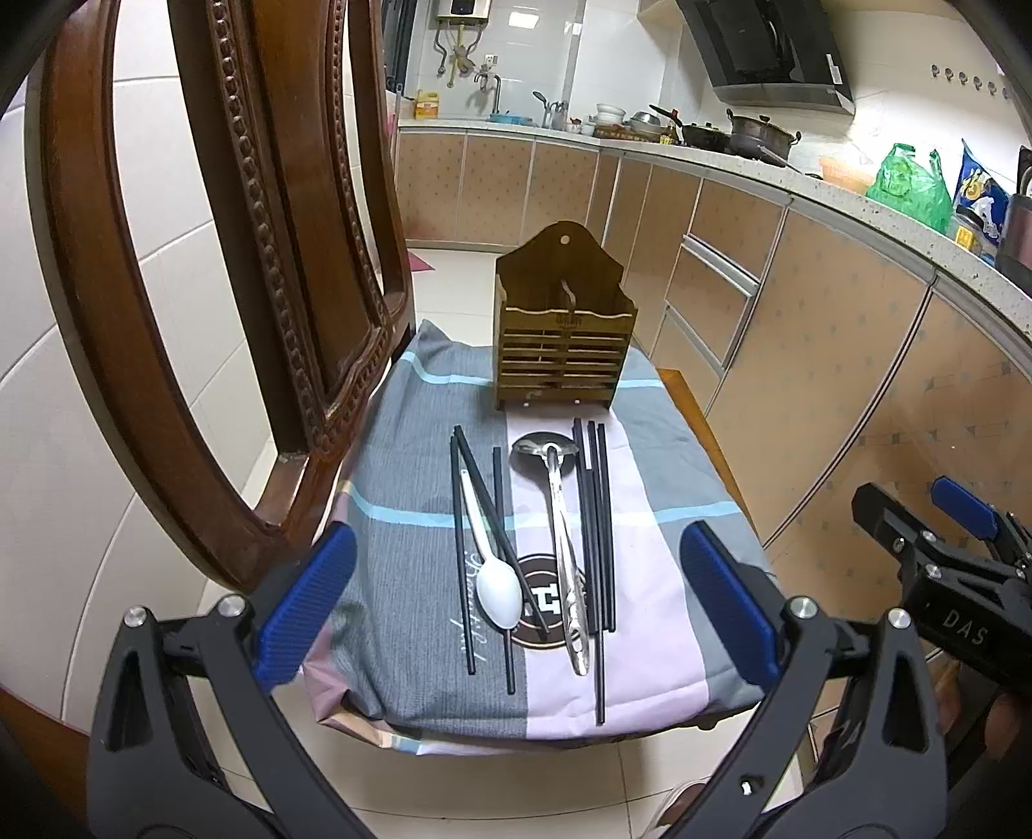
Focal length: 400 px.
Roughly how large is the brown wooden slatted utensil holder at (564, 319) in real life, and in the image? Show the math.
Physical size ≈ 20.1 cm
Opposite edges: (565, 221), (565, 401)
Apparent size = 401 - 221 = 180 px
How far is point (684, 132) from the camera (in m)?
1.315
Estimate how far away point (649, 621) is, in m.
0.258
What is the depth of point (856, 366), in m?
0.491
